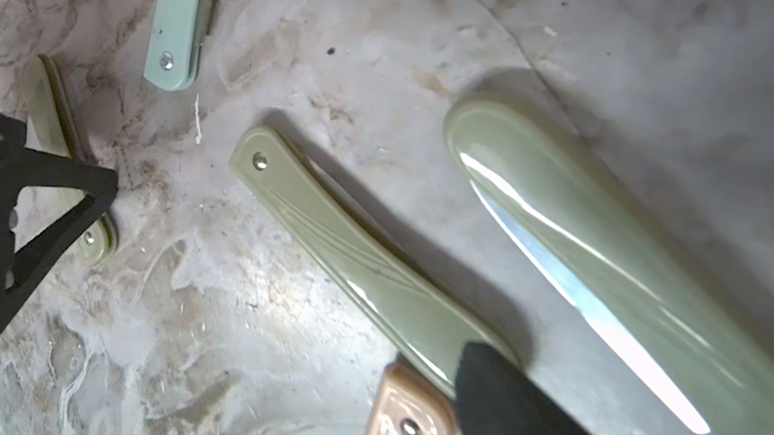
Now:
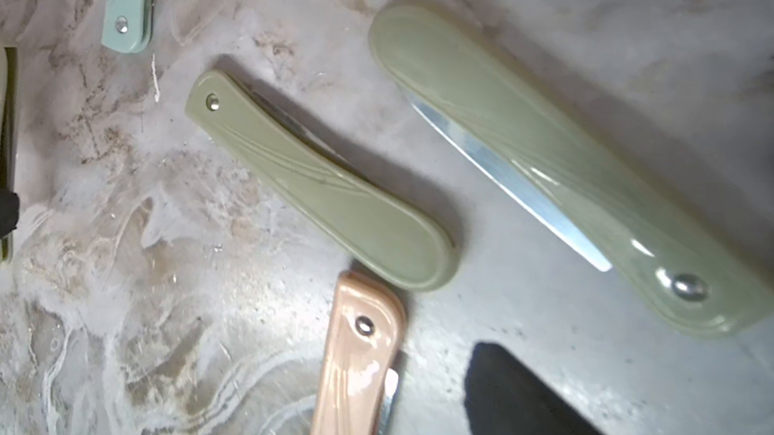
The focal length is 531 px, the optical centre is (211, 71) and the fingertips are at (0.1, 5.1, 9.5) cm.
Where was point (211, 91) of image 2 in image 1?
[259, 150]
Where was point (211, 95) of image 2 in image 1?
[258, 153]
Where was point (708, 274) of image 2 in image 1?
out of view
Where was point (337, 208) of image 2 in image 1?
[389, 300]
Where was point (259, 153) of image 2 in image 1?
[307, 226]
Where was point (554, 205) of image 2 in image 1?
[646, 352]
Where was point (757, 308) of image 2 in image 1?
out of view
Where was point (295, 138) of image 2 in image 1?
[348, 217]
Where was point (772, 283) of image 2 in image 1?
out of view
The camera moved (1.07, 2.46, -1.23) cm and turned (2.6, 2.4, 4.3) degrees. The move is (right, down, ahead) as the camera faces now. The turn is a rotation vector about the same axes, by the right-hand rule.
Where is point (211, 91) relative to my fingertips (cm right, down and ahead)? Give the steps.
Same point in image 1: (259, 150)
Lens distortion: small
Corrected for the turn = (259, 150) rotated by (-2.6, -2.4, -4.3) degrees = (244, 171)
Disparity in y = 171 - 91 = 80 px
Pixels from centre = 171 - 71 = 100 px
Depth = (focal length * move down - pixels from centre * move ahead) / disparity = (531 * 2.46 - 100 * (-1.23)) / 80 = (1306.26 - (-123)) / 80 = 1429.26 / 80 = 17.9 cm
Right of the camera = (x - centre x) * depth / focal length = (211 - 211) * 17.9 / 531 = 0.0 cm
Down from the camera = (y - centre y) * depth / focal length = (91 - 71) * 17.9 / 531 = 0.7 cm
From the fingertips = (right, down, depth) - fingertips = (0.0, 0.7, 17.9) - (0.1, 5.1, 9.5) = (-0.1, -4.4, 8.4) cm
Is that point where the fingertips would close? no
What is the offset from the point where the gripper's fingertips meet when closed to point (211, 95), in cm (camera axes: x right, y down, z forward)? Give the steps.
Same point in image 1: (258, 153)
Lens distortion: small
Corrected for the turn = (258, 153) rotated by (-2.6, -2.4, -4.3) degrees = (243, 175)
Disparity in y = 175 - 95 = 80 px
Pixels from centre = 175 - 71 = 104 px
Depth = (focal length * move down - pixels from centre * move ahead) / disparity = (531 * 2.46 - 104 * (-1.23)) / 80 = (1306.26 - (-127.92)) / 80 = 1434.18 / 80 = 17.9 cm
Right of the camera = (x - centre x) * depth / focal length = (211 - 211) * 17.9 / 531 = 0.0 cm
Down from the camera = (y - centre y) * depth / focal length = (95 - 71) * 17.9 / 531 = 0.8 cm
From the fingertips = (right, down, depth) - fingertips = (0.0, 0.8, 17.9) - (0.1, 5.1, 9.5) = (-0.1, -4.3, 8.4) cm
Is that point where the fingertips would close? no
